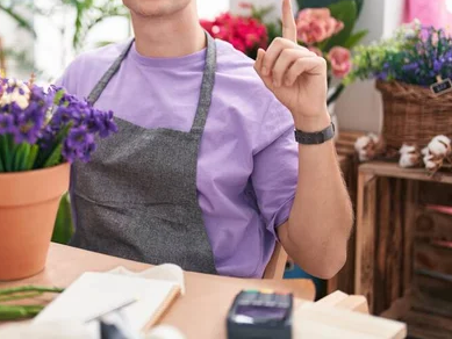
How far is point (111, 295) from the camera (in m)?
1.183
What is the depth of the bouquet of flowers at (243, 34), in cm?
277.3
